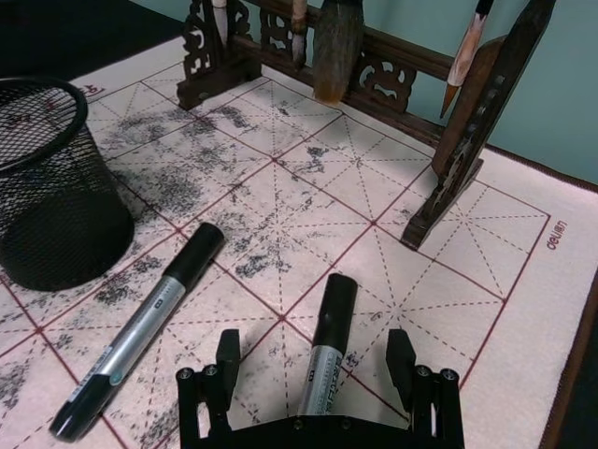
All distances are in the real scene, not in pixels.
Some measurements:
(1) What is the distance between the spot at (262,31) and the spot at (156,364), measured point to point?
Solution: 269 millimeters
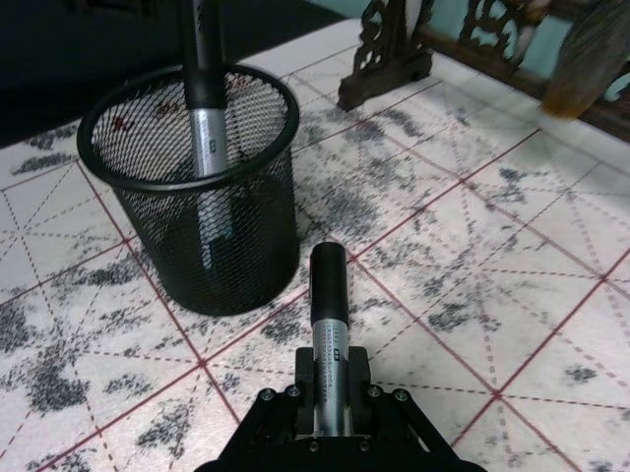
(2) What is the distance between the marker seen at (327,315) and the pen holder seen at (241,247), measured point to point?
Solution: 48 millimeters
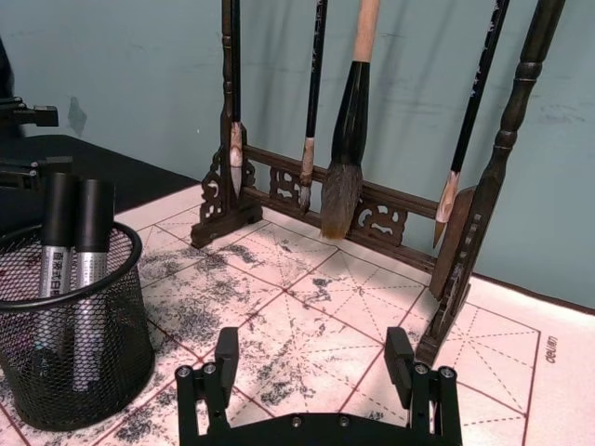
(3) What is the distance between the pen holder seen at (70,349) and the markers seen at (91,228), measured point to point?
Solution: 73 millimeters
